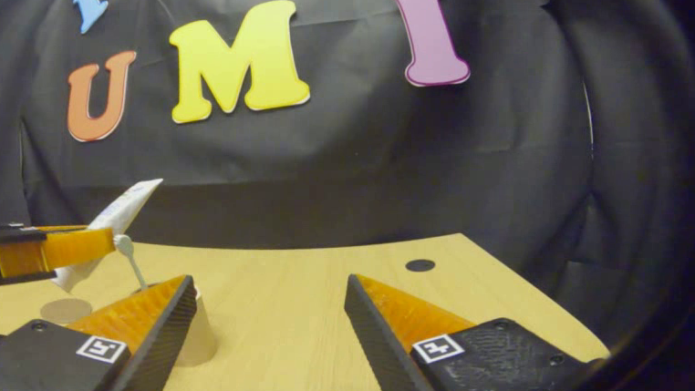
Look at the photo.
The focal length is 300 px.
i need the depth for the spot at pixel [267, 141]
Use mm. Roughly 599 mm.
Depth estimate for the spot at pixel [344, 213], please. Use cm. The spot at pixel [344, 213] sits about 62.7 cm away.
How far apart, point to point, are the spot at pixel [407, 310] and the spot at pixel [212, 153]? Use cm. Just about 61.6 cm.
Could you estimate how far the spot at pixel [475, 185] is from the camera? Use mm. I'd estimate 597 mm.
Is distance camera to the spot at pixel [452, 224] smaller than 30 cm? no
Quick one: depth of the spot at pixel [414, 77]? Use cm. I'd say 54.2 cm.
